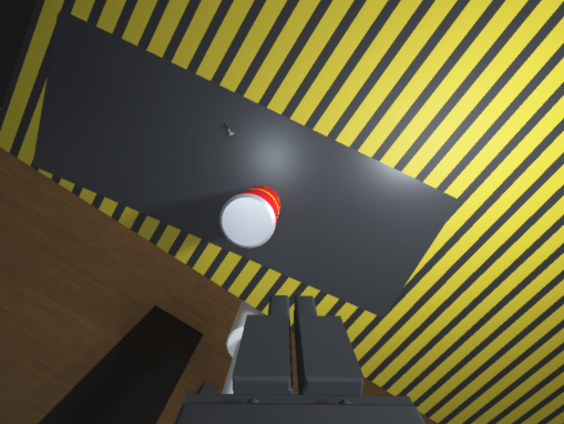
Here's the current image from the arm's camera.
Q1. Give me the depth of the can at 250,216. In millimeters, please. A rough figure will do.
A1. It's roughly 233 mm from the lens.

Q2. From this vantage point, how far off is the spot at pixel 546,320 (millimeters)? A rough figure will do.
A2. Estimated at 377 mm.

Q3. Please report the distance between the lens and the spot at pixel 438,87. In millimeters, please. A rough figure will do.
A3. 306 mm or so.

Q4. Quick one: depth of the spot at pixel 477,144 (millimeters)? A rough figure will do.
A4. 320 mm from the camera.

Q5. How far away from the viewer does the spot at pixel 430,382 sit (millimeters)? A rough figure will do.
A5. I'd estimate 418 mm.

